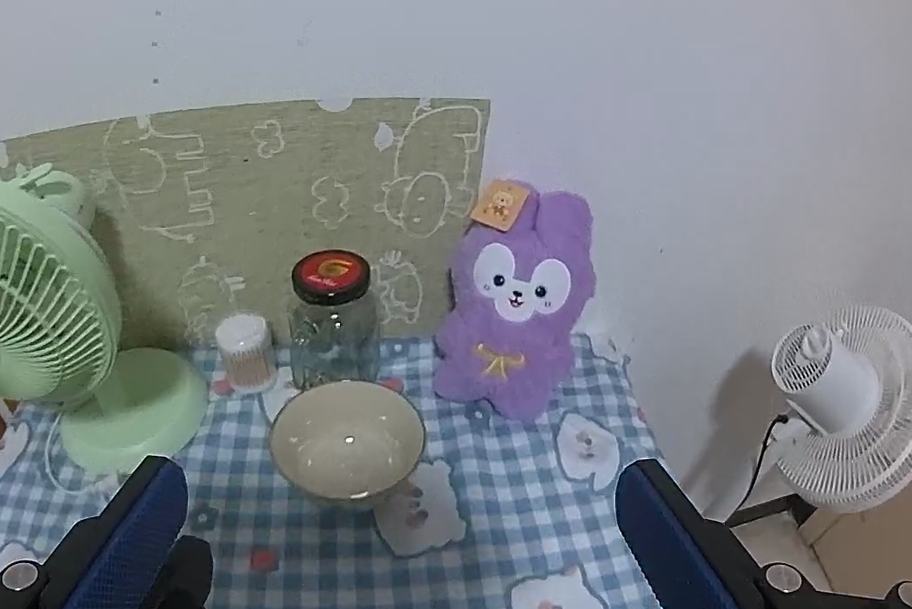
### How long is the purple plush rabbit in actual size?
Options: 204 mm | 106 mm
204 mm

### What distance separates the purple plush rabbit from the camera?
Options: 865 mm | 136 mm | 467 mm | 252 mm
467 mm

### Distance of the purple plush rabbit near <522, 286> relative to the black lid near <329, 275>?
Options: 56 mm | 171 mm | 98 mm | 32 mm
171 mm

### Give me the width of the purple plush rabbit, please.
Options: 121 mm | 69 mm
121 mm

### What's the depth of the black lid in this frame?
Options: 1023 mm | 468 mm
468 mm

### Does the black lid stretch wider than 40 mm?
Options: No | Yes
Yes

